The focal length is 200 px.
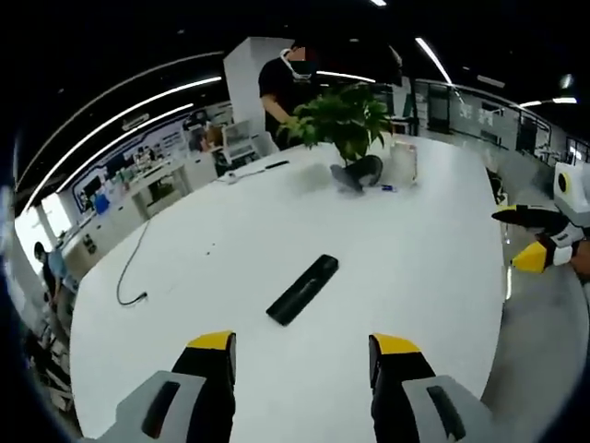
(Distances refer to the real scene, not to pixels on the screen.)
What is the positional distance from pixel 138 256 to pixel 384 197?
0.81 m

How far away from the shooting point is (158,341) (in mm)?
251

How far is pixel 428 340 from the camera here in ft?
0.68

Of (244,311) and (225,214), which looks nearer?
(244,311)

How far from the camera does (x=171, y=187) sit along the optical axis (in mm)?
2304

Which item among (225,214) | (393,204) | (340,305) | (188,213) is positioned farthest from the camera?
(188,213)

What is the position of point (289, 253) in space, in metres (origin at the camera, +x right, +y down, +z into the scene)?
(-0.032, 0.033, 0.393)

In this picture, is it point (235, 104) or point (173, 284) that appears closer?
point (173, 284)

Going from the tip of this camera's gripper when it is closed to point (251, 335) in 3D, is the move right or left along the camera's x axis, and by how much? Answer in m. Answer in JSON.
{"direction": "left", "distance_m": 0.079}

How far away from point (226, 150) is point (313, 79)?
161.0 cm

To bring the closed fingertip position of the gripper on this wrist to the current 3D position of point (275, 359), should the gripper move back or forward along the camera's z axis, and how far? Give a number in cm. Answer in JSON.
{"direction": "forward", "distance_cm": 10.4}

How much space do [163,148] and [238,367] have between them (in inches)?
174.20

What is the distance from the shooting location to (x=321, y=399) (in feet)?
0.58

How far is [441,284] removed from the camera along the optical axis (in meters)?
0.27

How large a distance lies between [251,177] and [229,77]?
118.84 inches

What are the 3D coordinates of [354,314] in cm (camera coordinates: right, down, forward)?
(7.4, 11.5, 26.8)

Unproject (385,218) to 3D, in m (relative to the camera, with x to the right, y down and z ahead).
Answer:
(0.192, -0.044, 0.434)

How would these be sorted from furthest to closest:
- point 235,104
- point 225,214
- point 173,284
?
point 235,104 → point 225,214 → point 173,284

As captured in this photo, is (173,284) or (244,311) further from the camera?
(173,284)

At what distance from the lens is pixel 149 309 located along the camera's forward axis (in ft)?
1.02

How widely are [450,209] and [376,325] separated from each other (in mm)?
402

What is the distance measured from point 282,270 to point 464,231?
1.404ft

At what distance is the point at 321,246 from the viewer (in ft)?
1.29

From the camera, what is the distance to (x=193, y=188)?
2.10 meters

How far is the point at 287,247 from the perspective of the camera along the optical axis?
407 millimetres

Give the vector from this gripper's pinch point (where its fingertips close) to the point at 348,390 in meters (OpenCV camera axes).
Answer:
(0.057, 0.139, 0.056)

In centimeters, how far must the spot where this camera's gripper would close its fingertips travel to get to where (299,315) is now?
17.2
